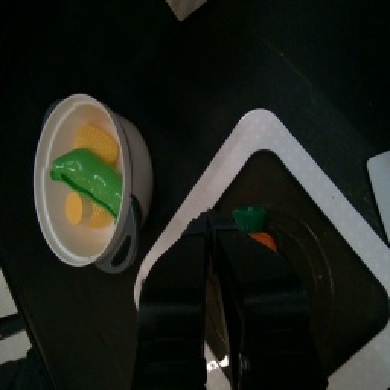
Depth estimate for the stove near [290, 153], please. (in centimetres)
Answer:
That's 16.4 cm.
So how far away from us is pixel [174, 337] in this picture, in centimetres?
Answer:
About 7.1 cm.
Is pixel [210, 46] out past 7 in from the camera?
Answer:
Yes
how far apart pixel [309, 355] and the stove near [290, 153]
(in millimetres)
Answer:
About 116 mm apart.
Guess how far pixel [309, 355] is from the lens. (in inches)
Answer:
I'd say 2.6 in.
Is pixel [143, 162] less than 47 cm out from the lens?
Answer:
Yes
